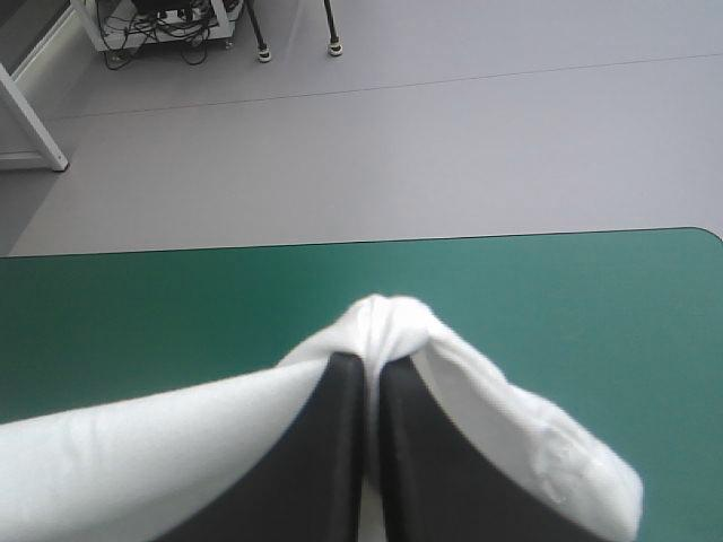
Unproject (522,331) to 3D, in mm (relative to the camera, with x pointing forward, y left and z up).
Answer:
(642, -185, -99)

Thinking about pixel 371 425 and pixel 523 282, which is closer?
pixel 371 425

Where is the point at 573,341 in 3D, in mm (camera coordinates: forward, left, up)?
(624, -236, -108)

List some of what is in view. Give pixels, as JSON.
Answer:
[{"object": "cloth", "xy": [148, 439]}]

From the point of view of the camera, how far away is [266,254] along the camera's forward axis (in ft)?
2.58

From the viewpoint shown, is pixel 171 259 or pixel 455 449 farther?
pixel 171 259

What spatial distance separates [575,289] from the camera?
2.206 feet

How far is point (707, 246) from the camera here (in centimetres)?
68.9

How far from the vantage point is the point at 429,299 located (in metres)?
0.69

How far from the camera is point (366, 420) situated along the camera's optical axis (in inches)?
4.32

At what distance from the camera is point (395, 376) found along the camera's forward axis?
10.4cm

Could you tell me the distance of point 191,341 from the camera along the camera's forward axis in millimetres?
698

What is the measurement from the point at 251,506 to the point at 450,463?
0.03 meters

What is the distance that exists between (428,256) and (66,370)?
47.6cm

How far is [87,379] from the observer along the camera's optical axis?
2.229 ft

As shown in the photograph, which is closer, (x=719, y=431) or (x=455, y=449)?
(x=455, y=449)

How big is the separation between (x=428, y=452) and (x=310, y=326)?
2.022 feet

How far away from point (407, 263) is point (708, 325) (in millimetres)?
347
